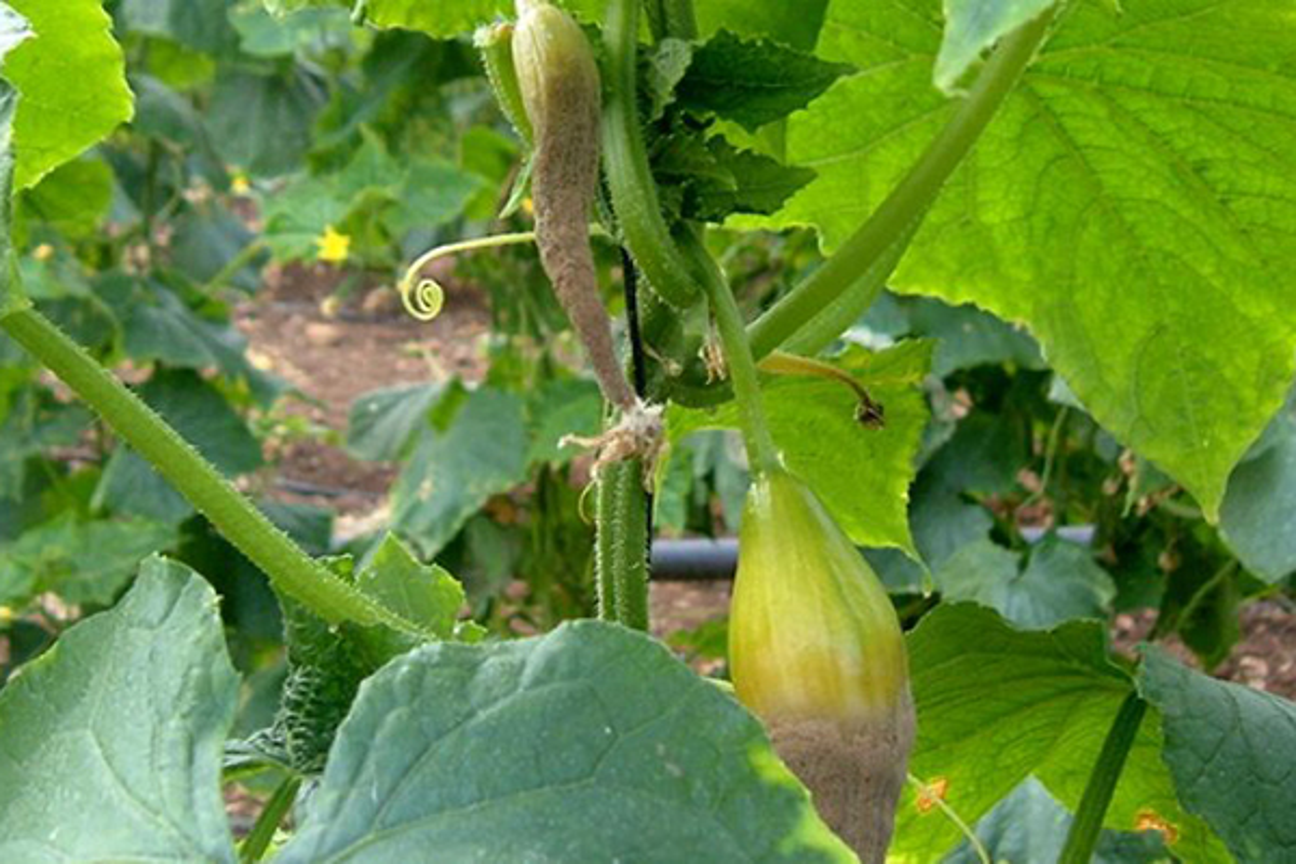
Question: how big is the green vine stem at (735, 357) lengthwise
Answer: About 47 mm.

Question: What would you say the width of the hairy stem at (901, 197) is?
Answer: Something like 7 mm.

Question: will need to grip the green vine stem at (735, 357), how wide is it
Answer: Looks like 5 mm.

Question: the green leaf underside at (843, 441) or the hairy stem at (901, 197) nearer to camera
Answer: The hairy stem is closer.

